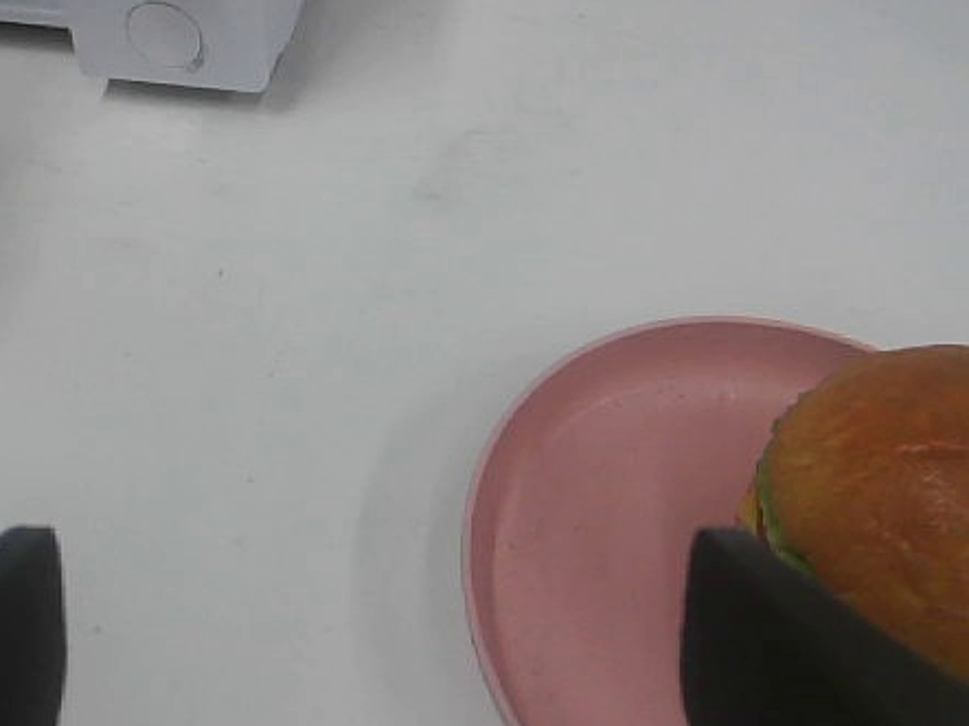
### Determine whether the round button at x=165, y=36 is narrower than 5 centimeters. Return a boolean.
True

### How far back from the lens is the round button at x=165, y=36?
About 50.4 centimeters.

